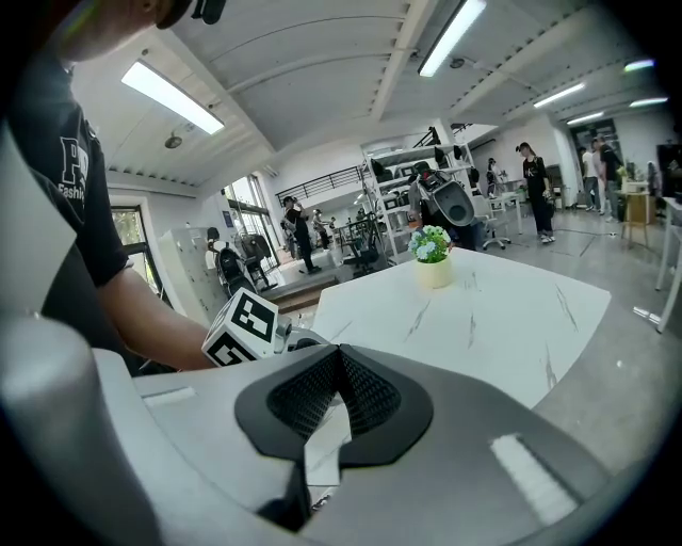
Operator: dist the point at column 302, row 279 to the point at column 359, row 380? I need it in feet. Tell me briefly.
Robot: 11.0 feet
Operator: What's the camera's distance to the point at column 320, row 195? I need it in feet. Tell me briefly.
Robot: Maybe 17.2 feet.
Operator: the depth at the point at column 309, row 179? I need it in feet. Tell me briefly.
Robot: I'd estimate 17.0 feet.
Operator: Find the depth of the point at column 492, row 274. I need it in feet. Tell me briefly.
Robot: The point at column 492, row 274 sits about 1.3 feet away.
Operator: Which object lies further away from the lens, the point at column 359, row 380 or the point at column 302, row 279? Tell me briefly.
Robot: The point at column 302, row 279 is further.
